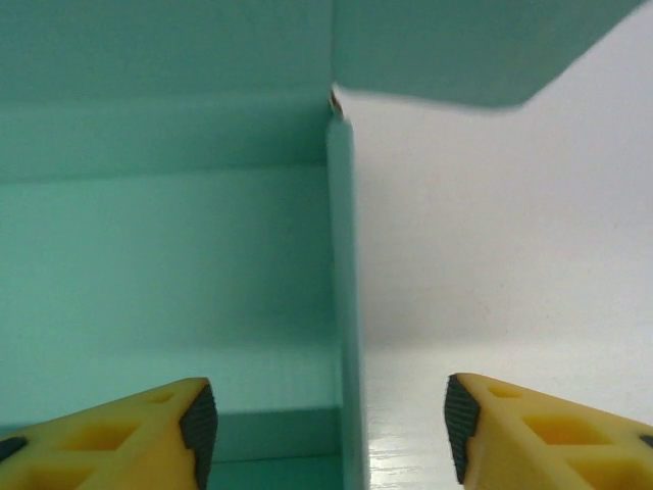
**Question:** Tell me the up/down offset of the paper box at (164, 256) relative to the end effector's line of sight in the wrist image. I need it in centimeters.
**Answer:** up 1.0 cm

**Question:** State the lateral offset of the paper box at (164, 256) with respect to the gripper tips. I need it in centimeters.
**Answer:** left 5.7 cm

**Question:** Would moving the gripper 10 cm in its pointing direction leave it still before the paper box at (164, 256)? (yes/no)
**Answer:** no

